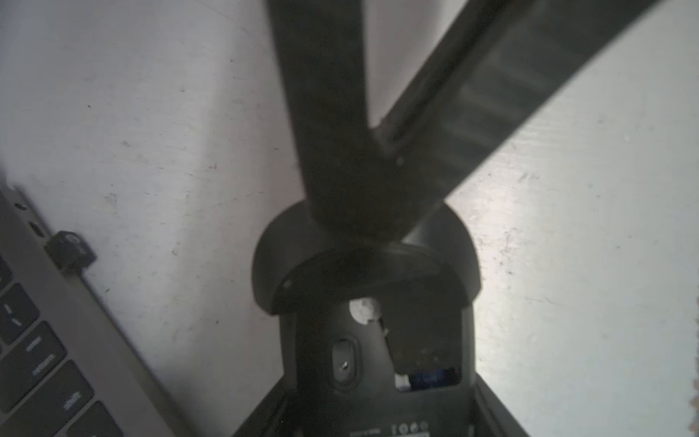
The depth at the point at (x=249, y=169) is 0.11 m.
From the viewpoint of this photo, the point at (x=293, y=364) is 0.07 m away.
From the point at (x=249, y=169) to the point at (x=592, y=121) it is 0.15 m.
From where the picture was taken, the point at (x=189, y=173) is about 0.12 m away.
In this image, the depth of the point at (x=131, y=390) is roughly 0.10 m.
The point at (x=656, y=358) is at a depth of 0.09 m.
The point at (x=170, y=411) sits 0.10 m from the camera.
